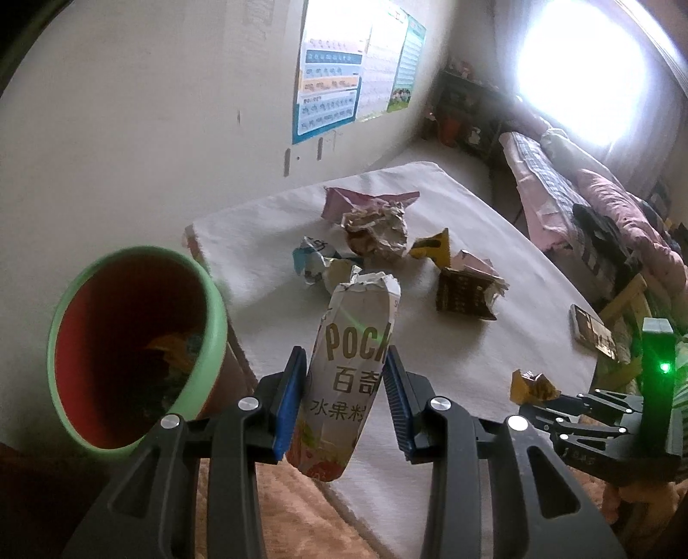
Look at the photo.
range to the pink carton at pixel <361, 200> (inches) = 13.4
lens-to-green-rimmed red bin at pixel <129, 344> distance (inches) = 11.0
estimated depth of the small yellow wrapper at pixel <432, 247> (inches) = 11.7
